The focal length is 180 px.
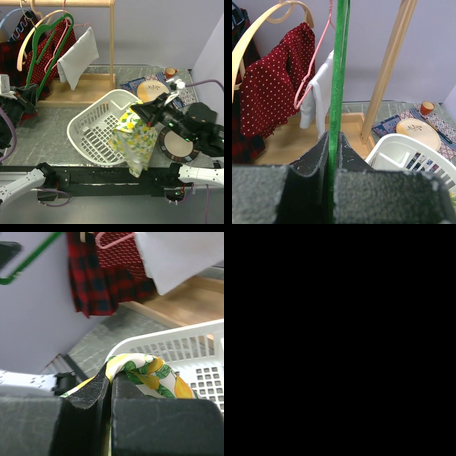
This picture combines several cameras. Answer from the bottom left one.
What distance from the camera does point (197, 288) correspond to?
0.732m

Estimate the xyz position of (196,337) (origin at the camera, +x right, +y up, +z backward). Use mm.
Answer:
(226, 18, -478)

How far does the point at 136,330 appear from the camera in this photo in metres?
0.768

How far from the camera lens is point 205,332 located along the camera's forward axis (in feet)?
1.512

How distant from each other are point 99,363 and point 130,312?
274mm

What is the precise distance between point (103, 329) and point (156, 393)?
0.741 meters

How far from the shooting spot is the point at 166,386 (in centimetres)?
13.5

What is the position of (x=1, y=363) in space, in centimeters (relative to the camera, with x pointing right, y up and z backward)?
(-44.9, -8.1, -76.5)

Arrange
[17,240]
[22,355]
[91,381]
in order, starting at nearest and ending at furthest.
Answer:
[91,381] → [17,240] → [22,355]

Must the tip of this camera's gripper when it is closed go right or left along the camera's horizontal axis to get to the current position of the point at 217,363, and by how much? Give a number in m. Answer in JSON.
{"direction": "right", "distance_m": 0.311}

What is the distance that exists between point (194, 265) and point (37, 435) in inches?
24.52

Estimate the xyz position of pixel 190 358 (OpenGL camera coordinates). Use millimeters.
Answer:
(242, -44, -554)

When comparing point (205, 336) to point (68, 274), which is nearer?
point (205, 336)

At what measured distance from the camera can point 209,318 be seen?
63.1 centimetres

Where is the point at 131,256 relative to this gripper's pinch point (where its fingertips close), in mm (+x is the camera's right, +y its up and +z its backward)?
(57, 281, -400)

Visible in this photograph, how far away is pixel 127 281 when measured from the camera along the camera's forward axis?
75.5 cm

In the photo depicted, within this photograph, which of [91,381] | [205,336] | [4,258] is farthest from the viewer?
[205,336]

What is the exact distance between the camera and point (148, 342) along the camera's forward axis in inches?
20.78

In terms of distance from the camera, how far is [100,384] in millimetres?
95

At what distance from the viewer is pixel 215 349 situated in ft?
1.637

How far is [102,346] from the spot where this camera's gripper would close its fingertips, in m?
0.660

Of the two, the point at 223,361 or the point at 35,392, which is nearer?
the point at 223,361

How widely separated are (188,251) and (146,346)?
1.010 ft

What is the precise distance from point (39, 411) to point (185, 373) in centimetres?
58.6

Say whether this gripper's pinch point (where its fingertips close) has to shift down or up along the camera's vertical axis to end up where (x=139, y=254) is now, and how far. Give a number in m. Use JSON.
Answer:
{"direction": "up", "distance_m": 0.283}

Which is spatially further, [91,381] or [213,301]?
[213,301]

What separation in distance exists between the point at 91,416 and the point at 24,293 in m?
0.742
